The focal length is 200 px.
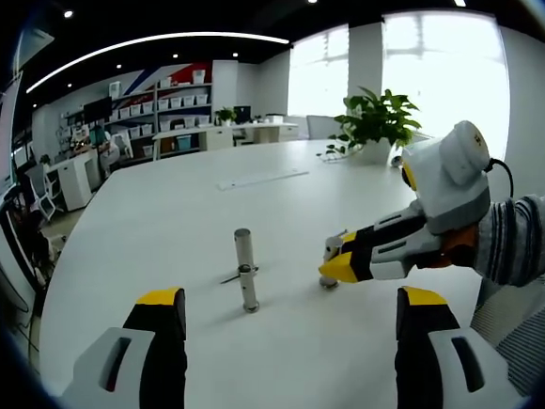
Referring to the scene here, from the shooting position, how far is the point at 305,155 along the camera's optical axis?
0.896m

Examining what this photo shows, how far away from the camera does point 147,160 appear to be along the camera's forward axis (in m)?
4.033

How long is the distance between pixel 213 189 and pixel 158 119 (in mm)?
4929

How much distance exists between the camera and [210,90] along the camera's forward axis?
4.549 m

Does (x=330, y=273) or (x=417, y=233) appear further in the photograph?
(x=330, y=273)

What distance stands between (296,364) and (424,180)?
187mm

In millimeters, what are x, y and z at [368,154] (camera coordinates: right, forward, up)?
(455, 849, 239)

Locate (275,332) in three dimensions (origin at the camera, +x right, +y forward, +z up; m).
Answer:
(0.001, 0.172, -0.129)

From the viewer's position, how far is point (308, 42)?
3231 millimetres

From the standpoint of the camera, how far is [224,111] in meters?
3.063

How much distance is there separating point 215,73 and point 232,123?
107.11 inches

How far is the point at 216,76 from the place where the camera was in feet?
15.097

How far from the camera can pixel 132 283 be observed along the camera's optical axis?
21.3 centimetres

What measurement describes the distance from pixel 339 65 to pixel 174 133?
306.5 cm

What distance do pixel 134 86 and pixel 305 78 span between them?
14.894 feet

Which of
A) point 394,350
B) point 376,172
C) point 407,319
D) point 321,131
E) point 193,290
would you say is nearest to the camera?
point 407,319

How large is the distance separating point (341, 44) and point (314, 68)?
84.9 cm

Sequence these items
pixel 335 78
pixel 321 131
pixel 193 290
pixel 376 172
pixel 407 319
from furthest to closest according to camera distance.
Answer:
pixel 335 78 → pixel 321 131 → pixel 376 172 → pixel 193 290 → pixel 407 319

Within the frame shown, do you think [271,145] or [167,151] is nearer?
[271,145]

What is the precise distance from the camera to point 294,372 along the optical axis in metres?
0.130

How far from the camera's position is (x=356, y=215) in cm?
38.6

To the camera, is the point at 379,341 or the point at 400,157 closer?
the point at 379,341

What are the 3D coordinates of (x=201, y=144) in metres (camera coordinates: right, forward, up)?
(-1.220, 3.145, 1.018)
